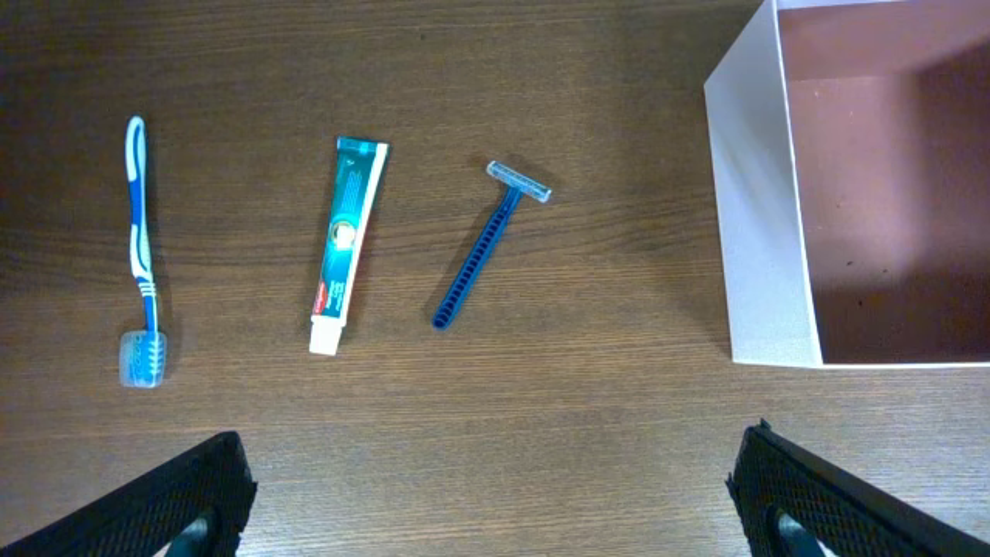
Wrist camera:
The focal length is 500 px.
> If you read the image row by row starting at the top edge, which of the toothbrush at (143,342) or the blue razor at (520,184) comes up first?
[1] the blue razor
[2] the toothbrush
1
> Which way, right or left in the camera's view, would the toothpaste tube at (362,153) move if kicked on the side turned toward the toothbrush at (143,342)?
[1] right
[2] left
1
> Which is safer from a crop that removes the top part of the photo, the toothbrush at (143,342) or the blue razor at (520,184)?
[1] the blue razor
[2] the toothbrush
2
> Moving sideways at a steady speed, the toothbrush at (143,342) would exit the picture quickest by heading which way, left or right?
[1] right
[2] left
2
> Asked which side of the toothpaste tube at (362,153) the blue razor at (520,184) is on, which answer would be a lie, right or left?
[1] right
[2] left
2
